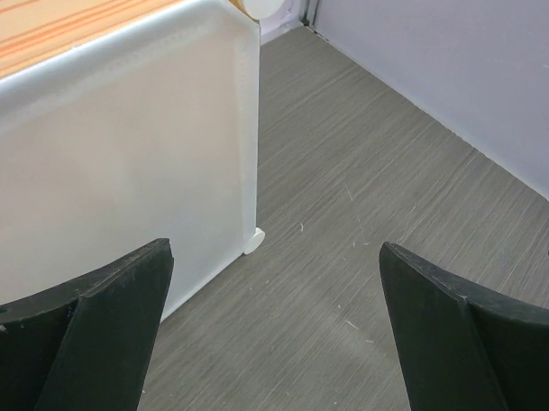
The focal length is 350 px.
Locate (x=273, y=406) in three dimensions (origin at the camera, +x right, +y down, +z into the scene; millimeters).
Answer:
(-1, 205, 355)

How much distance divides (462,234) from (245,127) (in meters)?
0.366

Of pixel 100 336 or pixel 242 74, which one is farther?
pixel 242 74

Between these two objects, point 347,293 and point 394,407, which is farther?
point 347,293

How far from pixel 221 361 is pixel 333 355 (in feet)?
0.403

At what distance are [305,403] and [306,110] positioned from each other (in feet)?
1.376

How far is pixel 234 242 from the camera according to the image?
39.5 cm

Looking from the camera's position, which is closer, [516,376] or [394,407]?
[516,376]

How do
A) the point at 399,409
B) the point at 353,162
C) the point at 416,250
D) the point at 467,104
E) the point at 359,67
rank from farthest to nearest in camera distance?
the point at 359,67 → the point at 467,104 → the point at 353,162 → the point at 416,250 → the point at 399,409

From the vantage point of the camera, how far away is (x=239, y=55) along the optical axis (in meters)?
0.219

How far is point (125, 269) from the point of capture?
106 millimetres

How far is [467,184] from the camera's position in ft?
1.737

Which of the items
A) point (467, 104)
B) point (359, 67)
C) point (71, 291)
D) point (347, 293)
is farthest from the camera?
point (359, 67)

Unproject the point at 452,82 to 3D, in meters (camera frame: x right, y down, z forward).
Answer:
(0.308, -0.212, 0.599)

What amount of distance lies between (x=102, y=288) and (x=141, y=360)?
0.129 feet

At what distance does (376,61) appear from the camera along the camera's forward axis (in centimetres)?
67.1

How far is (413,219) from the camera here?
19.14 inches

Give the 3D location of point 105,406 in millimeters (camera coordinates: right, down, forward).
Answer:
(-45, 53, 93)

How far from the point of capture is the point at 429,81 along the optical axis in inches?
24.51

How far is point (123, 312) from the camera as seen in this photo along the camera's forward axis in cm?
10.3

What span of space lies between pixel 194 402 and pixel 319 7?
71.4cm

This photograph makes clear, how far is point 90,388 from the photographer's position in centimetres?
8.5

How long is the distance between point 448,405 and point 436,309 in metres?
0.024
